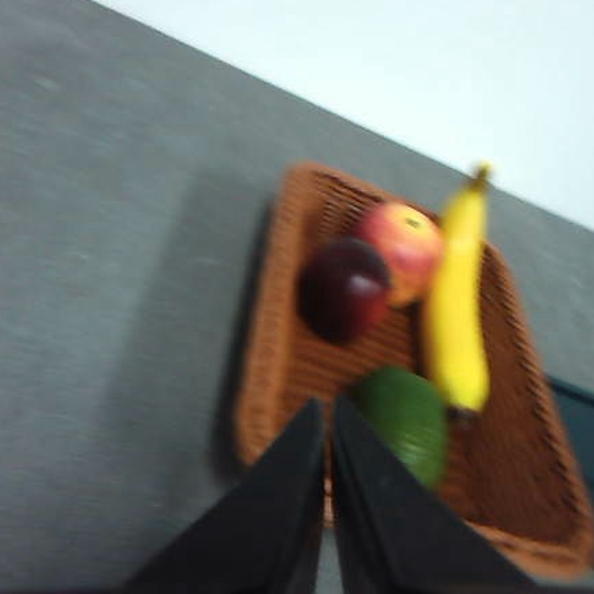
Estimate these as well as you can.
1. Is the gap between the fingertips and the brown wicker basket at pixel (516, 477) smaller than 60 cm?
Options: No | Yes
Yes
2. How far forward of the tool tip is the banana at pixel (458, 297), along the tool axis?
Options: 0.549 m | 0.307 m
0.307 m
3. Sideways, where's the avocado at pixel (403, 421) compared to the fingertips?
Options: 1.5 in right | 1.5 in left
1.5 in right
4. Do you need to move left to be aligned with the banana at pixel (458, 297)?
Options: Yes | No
No
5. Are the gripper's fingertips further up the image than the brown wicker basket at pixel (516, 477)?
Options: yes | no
yes
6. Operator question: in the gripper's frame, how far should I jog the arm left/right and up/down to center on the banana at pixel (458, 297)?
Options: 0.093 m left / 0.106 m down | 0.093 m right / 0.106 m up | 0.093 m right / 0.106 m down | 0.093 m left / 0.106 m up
0.093 m right / 0.106 m down
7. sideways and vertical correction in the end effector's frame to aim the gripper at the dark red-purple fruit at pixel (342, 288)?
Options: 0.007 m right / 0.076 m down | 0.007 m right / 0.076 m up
0.007 m right / 0.076 m down
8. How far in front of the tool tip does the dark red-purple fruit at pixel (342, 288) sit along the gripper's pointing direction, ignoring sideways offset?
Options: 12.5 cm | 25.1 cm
25.1 cm
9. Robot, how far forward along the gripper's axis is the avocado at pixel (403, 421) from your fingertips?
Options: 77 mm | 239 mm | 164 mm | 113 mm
164 mm
